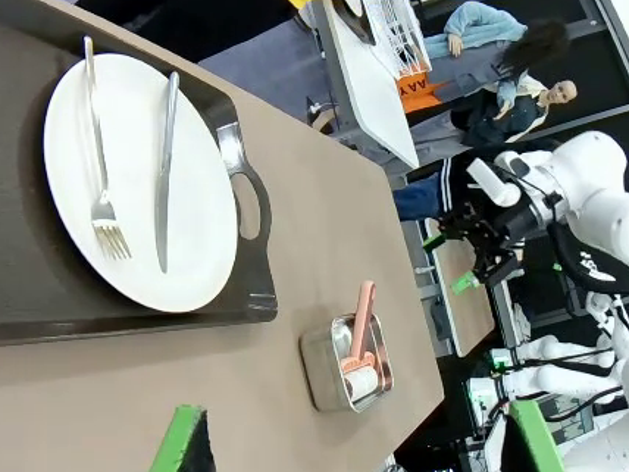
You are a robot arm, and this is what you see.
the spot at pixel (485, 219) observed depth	29.4 in
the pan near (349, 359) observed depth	27.4 in
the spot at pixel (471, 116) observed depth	133.9 in
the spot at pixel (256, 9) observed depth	39.8 in
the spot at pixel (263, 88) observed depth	113.9 in
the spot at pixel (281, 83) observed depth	123.4 in
